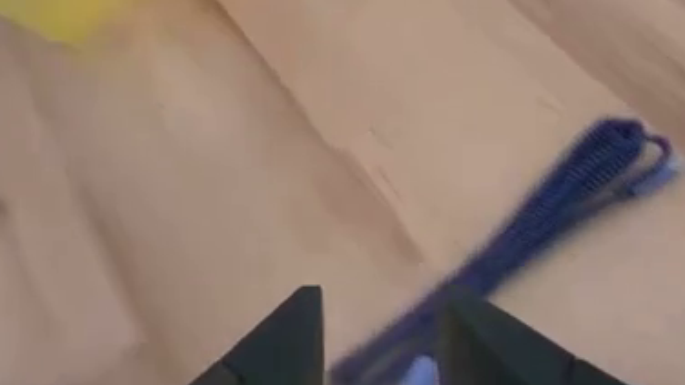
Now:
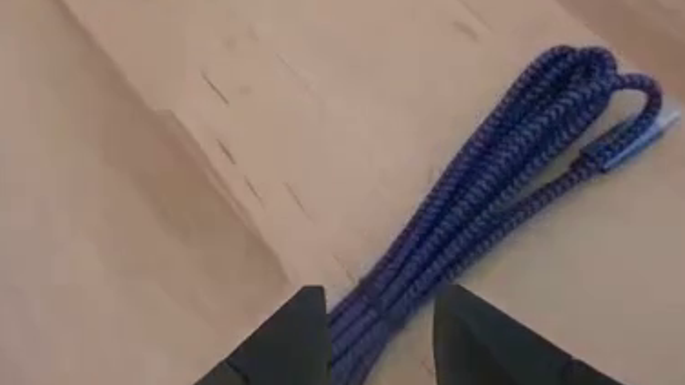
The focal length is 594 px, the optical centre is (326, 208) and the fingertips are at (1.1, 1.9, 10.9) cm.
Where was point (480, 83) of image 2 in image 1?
[555, 138]
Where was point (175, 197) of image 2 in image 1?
[346, 202]
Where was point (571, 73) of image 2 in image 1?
[614, 133]
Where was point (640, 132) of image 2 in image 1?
[657, 171]
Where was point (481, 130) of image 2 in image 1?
[554, 165]
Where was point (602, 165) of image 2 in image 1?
[632, 190]
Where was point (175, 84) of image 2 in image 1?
[351, 133]
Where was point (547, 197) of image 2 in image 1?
[595, 210]
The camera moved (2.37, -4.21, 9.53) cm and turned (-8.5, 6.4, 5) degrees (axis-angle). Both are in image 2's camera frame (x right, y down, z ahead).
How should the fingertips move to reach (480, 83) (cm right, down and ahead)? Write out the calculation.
Same point in image 1: (555, 138)
Lens distortion: small
Without the rotation = (555, 138) rotated by (8.5, -6.4, -5) degrees = (477, 34)
Shift in y = 34 - 83 = -49 px
Pixels from centre = 34 - 208 = -174 px
Depth = (focal length * move down - pixels from centre * move ahead) / shift = (594 * (-4.21) - (-174) * 9.53) / (-49) = (-2500.74 - (-1658.22)) / (-49) = -842.52 / (-49) = 17.2 cm
Right of the camera = (x - centre x) * depth / focal length = (480 - 326) * 17.2 / 594 = 4.5 cm
Down from the camera = (y - centre y) * depth / focal length = (83 - 208) * 17.2 / 594 = -3.6 cm
From the fingertips = (right, down, depth) - fingertips = (4.5, -3.6, 17.2) - (1.1, 1.9, 10.9) = (3.4, -5.5, 6.3) cm
Would closing now pinch that exact spot? no
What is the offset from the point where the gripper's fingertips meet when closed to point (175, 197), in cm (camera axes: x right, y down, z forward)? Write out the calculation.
Same point in image 1: (346, 202)
Lens distortion: small
Without the rotation = (346, 202) rotated by (8.5, -6.4, -5) degrees = (275, 114)
Shift in x = 275 - 175 = 100 px
Pixels from centre = 275 - 326 = -51 px
Depth = (focal length * move right - pixels from centre * move ahead) / shift = (594 * 2.37 - (-51) * 9.53) / 100 = (1407.78 - (-486.03)) / 100 = 1893.81 / 100 = 18.9 cm
Right of the camera = (x - centre x) * depth / focal length = (175 - 326) * 18.9 / 594 = -4.8 cm
Down from the camera = (y - centre y) * depth / focal length = (197 - 208) * 18.9 / 594 = -0.3 cm
From the fingertips = (right, down, depth) - fingertips = (-4.8, -0.3, 18.9) - (1.1, 1.9, 10.9) = (-5.9, -2.2, 8.0) cm
Would closing now pinch that exact spot? no
